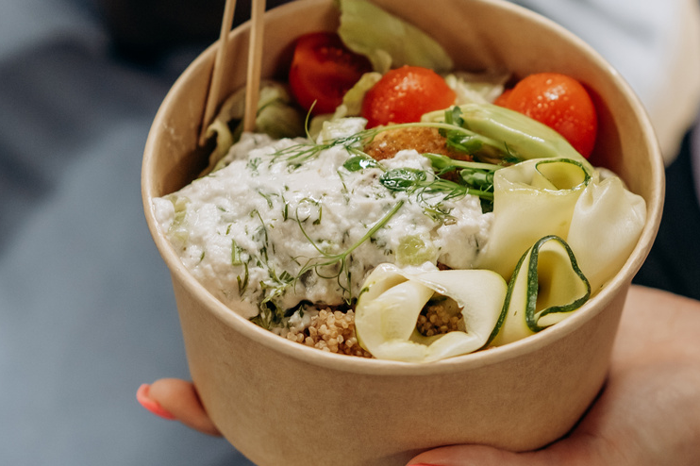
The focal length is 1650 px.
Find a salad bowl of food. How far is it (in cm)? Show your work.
Location: (403, 231)
Edges: (209, 405), (601, 58)
Apparent span = sqrt((601 - 209)**2 + (405 - 58)**2) = 524 px
True span ~ 14.3 cm
Depth = focal length * true span / apparent span = 1650 * 14.3 / 524 = 45.0 cm
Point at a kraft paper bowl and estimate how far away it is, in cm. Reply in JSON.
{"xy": [377, 394], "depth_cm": 43.0}
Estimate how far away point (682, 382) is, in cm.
51.4
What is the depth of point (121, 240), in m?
0.73
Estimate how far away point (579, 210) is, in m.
0.44
